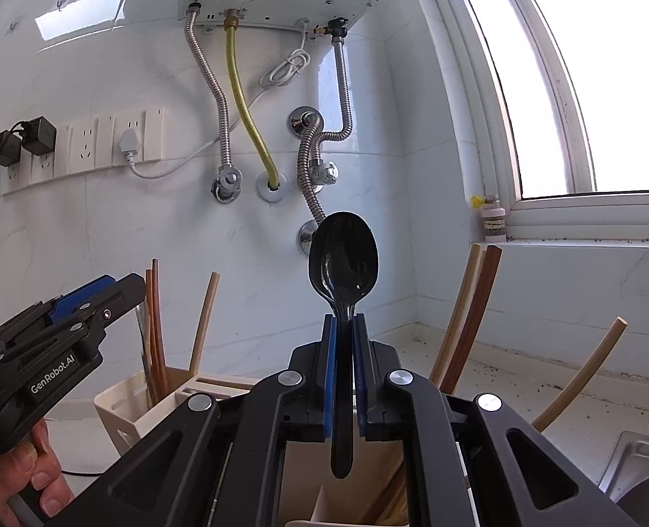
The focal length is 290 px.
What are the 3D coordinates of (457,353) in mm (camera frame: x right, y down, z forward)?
(63, 44, 122)

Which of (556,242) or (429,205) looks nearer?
(556,242)

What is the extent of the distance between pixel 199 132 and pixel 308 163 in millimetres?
188

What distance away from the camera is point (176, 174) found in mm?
387

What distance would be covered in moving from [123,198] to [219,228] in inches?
6.59

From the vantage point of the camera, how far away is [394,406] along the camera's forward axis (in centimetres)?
7.3

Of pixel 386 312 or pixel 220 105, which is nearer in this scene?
pixel 220 105

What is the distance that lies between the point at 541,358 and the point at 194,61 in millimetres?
756

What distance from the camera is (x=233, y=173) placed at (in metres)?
0.39

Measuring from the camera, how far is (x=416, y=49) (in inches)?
17.86

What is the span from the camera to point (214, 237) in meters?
0.42

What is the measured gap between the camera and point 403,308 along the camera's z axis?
593mm

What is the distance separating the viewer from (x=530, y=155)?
396 millimetres

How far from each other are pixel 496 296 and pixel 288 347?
367mm

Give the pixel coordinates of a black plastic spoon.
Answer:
(343, 266)

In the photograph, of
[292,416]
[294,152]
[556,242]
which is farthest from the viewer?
[294,152]

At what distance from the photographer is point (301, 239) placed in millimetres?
481

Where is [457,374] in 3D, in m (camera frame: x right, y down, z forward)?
(0.065, 0.056, 0.124)
